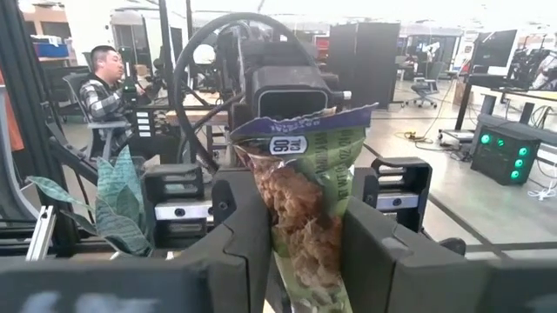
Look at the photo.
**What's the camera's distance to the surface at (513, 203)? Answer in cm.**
About 258.9 cm

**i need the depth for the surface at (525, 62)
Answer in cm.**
About 328.7 cm

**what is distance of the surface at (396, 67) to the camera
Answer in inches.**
About 188.8 in

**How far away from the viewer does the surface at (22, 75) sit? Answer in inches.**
About 17.3 in

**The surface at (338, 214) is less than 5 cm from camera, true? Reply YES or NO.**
NO

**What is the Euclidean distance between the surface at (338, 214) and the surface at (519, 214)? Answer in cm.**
About 312.5 cm

